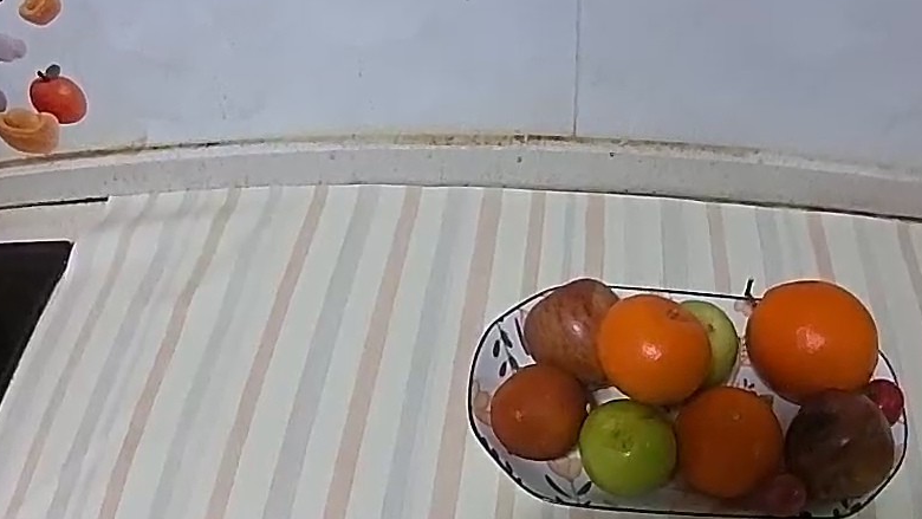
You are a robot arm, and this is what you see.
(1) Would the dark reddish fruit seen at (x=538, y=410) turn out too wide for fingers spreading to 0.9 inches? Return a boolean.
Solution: True
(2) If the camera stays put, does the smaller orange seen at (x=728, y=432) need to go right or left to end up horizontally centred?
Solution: Left.
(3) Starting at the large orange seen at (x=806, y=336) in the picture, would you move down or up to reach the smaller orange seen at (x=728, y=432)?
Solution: Down.
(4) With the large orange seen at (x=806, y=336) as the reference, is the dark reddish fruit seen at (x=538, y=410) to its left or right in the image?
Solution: Left.
